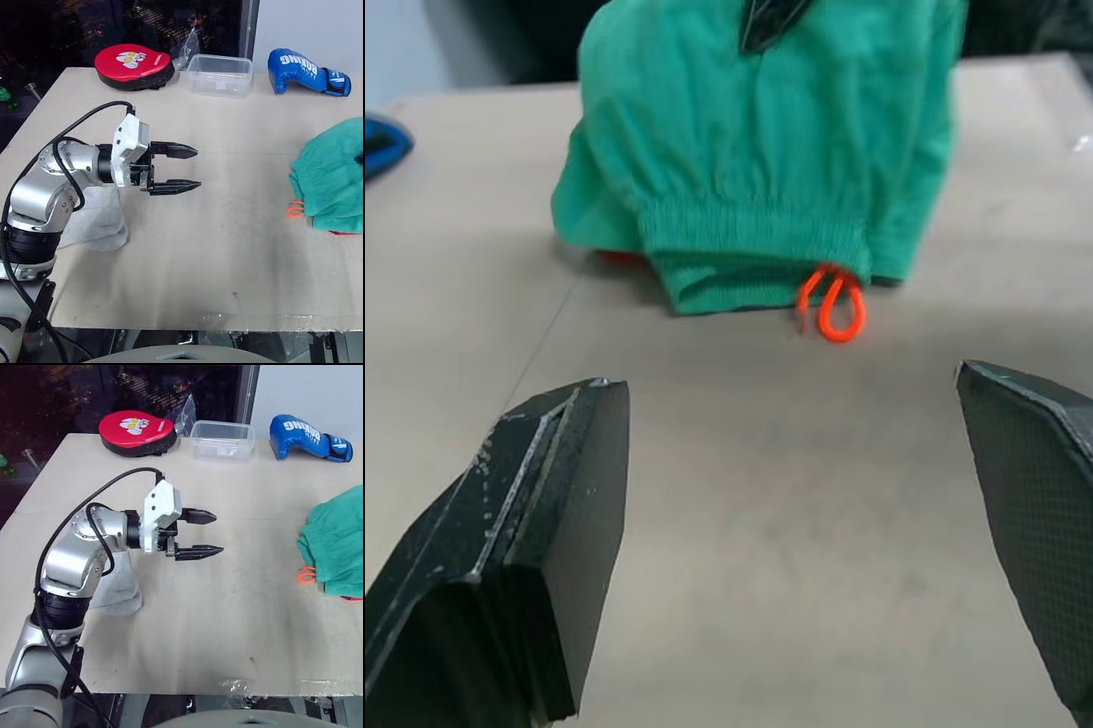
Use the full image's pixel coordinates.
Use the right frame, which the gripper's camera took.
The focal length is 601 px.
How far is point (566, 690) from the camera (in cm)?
6.5
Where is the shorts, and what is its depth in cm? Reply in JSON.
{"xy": [761, 135], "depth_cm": 32.6}
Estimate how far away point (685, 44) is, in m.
0.316
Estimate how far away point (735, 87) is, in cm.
32.3
